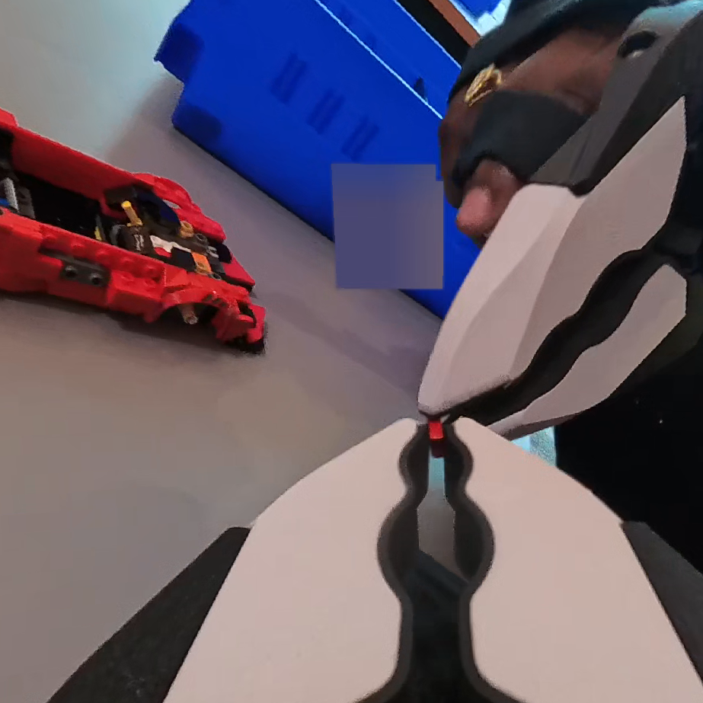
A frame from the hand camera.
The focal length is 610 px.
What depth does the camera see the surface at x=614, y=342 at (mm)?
158 mm
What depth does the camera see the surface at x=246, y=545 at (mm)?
92 mm
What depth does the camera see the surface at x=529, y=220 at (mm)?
137 mm
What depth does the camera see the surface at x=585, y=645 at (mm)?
66 mm
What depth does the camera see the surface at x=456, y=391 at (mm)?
135 mm
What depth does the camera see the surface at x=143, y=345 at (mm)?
248 mm
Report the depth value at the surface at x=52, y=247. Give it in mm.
222 mm
